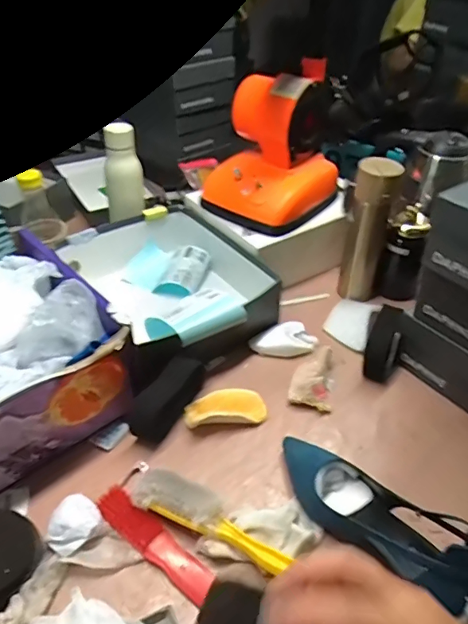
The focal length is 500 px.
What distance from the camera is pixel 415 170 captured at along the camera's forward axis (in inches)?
34.84

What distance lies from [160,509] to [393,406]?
0.343 meters

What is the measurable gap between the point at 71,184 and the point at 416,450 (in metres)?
0.848

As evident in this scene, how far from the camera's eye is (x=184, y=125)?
3.463ft

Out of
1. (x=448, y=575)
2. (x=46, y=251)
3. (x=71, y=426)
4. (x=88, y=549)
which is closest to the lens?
(x=448, y=575)

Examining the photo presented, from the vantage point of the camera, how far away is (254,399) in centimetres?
67.7

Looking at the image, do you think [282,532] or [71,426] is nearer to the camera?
[282,532]

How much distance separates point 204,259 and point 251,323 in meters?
0.176

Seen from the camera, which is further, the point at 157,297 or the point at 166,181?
the point at 166,181

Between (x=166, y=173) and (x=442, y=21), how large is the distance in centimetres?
71.2

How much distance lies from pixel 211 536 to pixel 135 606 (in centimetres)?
9.7

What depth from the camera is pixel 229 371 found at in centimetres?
74.2

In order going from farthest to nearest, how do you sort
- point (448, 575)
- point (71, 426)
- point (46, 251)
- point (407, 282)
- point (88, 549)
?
point (407, 282) > point (46, 251) > point (71, 426) > point (88, 549) > point (448, 575)

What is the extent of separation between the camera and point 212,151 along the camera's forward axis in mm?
1137

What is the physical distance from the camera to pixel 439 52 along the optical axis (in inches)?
42.00

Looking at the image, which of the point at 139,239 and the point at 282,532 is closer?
the point at 282,532

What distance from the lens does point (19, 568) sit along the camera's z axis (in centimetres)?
49.3

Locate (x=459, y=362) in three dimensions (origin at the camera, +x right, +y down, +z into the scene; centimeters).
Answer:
(29.6, 6.6, 65.3)

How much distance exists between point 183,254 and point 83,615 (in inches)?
24.14

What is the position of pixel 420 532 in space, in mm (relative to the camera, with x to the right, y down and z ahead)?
(202, 238, 539)

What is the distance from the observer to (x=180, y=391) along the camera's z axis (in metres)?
0.663

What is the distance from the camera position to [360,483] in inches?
22.52

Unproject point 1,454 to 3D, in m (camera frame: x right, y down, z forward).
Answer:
(-0.254, 0.156, 0.545)
